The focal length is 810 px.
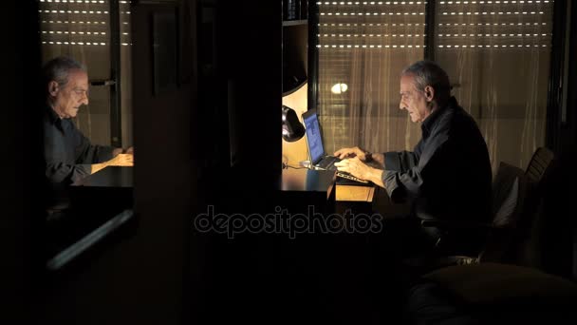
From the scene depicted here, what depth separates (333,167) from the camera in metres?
4.55

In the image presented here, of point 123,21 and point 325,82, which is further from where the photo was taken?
point 325,82

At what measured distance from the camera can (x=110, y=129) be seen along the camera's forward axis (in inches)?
76.4

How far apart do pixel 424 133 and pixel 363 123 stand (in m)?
1.48

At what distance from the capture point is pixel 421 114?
4441 millimetres

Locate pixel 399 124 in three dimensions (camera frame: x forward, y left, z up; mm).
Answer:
(5840, -794, 276)

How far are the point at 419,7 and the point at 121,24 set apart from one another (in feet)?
13.2

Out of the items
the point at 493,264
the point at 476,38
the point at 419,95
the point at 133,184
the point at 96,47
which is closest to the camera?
the point at 96,47

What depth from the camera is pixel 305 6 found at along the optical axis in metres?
4.79

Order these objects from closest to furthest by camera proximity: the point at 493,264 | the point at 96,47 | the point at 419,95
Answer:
the point at 96,47 < the point at 493,264 < the point at 419,95

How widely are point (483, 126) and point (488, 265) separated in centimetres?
269

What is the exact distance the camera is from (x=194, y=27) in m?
2.91

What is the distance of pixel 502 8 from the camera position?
18.7ft

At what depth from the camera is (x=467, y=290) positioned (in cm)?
297

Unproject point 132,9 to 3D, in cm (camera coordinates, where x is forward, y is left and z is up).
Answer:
(214, 41, 40)

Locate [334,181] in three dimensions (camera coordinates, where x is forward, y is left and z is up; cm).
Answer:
(355, -20, -9)

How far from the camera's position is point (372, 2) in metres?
5.77

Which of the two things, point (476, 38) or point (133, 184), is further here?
point (476, 38)

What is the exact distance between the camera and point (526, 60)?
5742mm

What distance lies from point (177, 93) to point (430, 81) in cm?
203

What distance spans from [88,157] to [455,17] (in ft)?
14.3

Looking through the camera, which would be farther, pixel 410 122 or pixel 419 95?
pixel 410 122

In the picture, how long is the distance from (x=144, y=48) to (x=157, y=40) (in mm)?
131
